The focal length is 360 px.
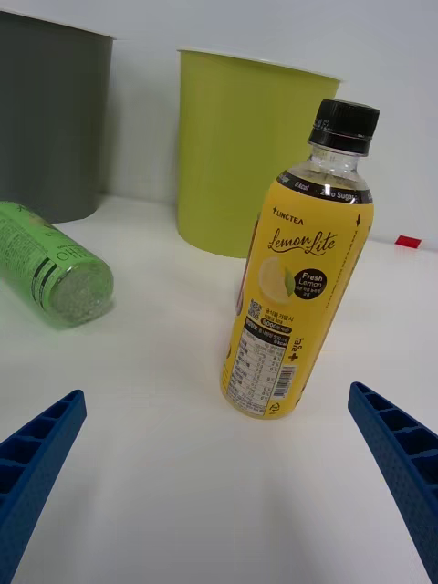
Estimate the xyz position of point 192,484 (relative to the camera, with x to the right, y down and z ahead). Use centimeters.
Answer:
(-1.5, 11.4, 21.2)

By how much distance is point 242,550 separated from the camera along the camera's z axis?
186 mm

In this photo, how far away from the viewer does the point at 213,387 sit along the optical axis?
0.281 metres

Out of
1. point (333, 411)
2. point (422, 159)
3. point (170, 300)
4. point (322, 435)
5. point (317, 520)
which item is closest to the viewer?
point (317, 520)

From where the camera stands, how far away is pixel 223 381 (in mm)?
273

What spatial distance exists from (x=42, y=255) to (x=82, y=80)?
249 millimetres

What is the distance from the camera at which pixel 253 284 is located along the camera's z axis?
0.219m

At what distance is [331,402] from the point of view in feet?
0.943

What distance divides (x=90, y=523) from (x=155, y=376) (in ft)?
0.366

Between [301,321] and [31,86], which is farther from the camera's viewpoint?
[31,86]

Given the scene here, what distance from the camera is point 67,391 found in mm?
253

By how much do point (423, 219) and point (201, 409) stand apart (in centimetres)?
56.4

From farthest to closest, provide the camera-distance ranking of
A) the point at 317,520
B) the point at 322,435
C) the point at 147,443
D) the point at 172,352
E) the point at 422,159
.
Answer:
1. the point at 422,159
2. the point at 172,352
3. the point at 322,435
4. the point at 147,443
5. the point at 317,520

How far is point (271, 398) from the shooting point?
246 mm

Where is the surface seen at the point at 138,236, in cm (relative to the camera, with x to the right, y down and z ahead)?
(-11.0, -7.8, 49.5)

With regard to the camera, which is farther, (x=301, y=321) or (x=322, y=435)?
(x=322, y=435)

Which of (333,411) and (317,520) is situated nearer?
(317,520)

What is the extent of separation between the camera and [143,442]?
0.755 ft

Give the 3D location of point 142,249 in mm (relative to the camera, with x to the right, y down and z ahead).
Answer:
(-97, -56, 463)

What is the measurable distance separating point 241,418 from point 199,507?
7.1 cm

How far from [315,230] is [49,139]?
0.380 m

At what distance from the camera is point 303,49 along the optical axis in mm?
498

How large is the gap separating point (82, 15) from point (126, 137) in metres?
0.162
